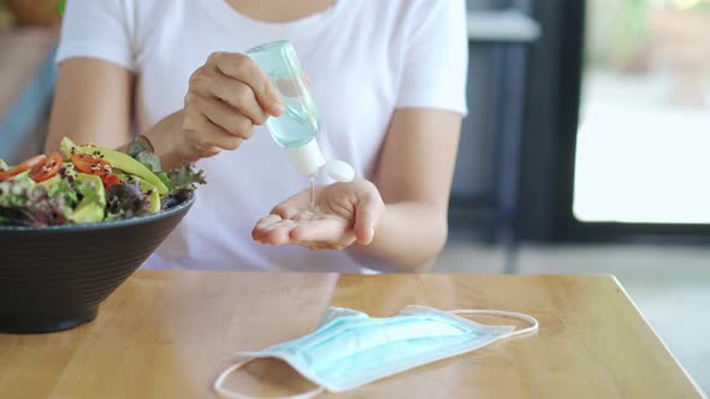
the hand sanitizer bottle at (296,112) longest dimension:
5 inches
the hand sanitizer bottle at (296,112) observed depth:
45 inches
